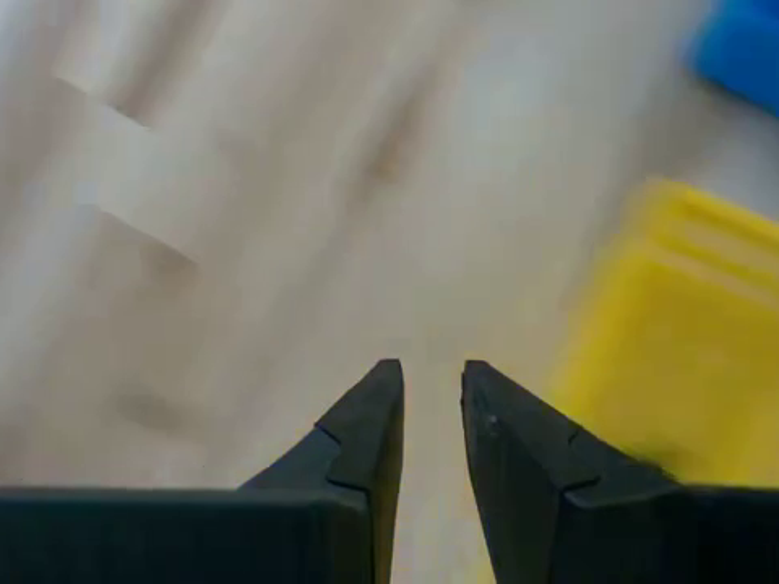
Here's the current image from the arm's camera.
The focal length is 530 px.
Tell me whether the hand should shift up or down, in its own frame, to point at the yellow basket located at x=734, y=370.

down

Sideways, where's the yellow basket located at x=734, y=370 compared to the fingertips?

right by 12.6 centimetres

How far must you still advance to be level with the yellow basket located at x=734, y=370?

around 8.8 centimetres

